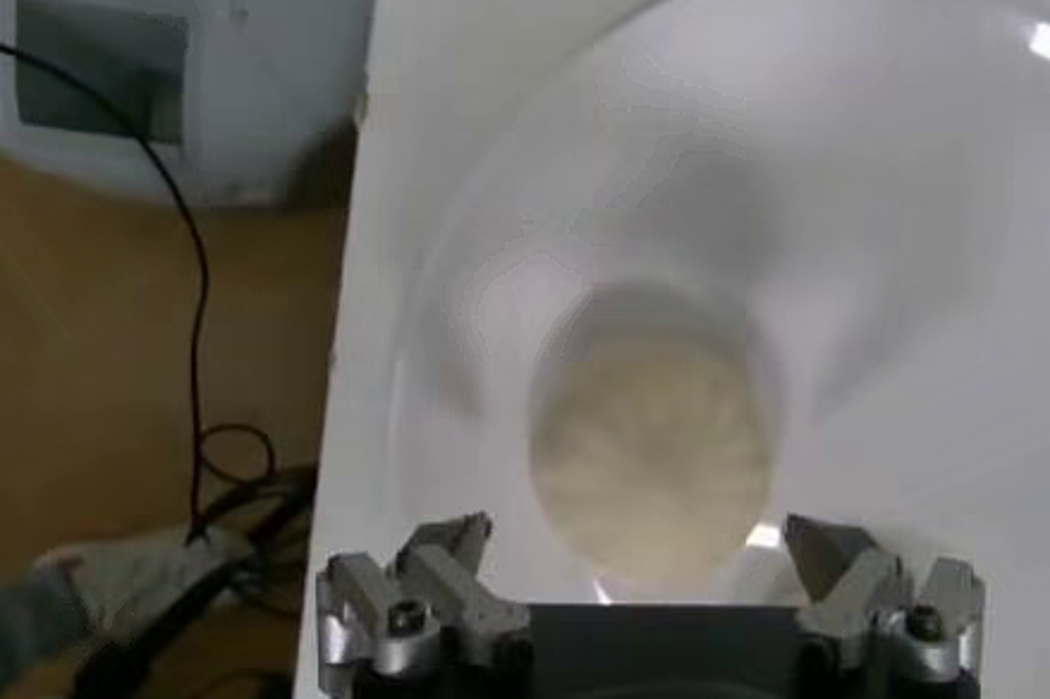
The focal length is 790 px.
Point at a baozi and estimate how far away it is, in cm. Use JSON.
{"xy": [649, 441], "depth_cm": 27.8}
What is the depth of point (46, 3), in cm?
76.2
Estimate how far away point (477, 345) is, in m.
0.267
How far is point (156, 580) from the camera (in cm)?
96.8
